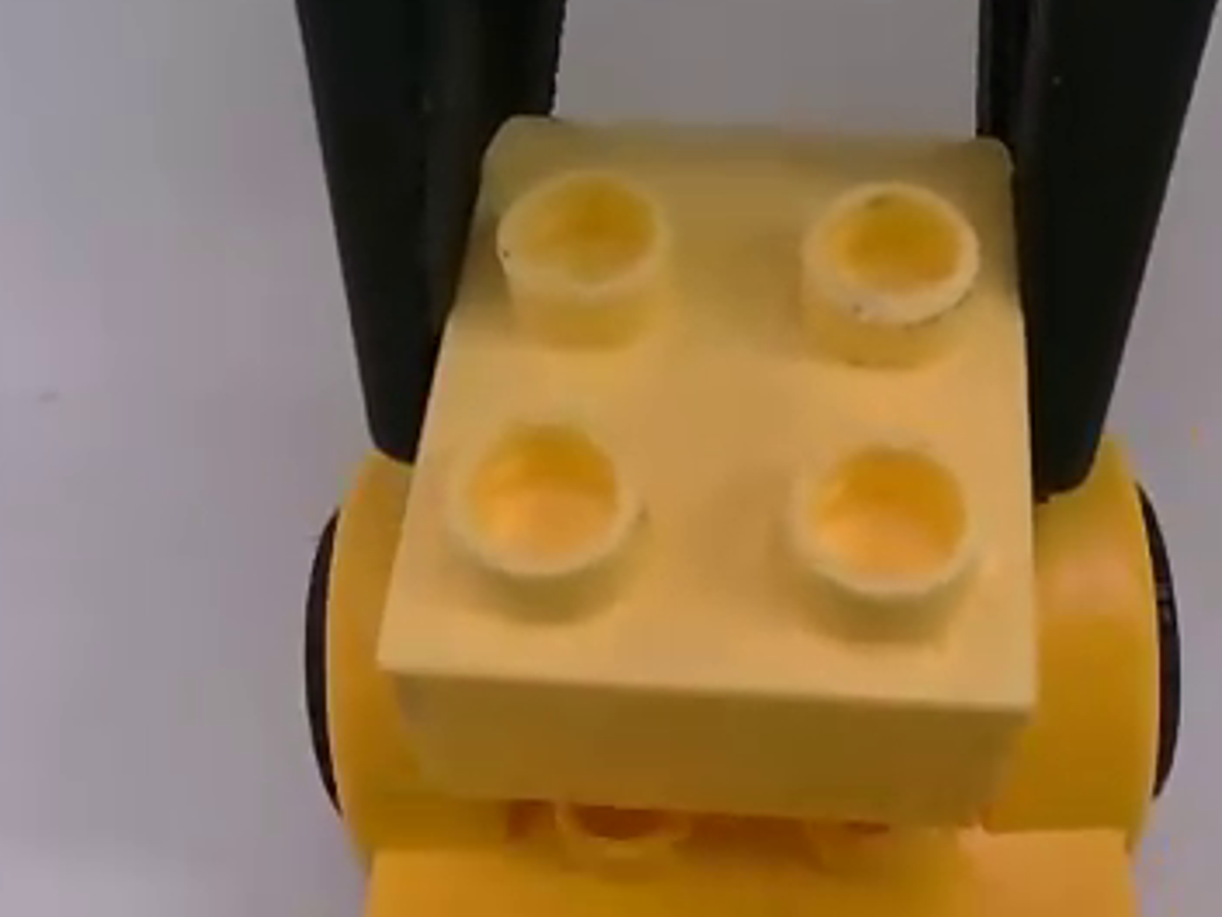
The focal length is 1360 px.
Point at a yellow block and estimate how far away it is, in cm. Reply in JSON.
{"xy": [713, 567], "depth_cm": 6.8}
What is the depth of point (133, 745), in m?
0.119
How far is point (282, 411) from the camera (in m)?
0.139
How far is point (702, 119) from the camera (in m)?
0.162
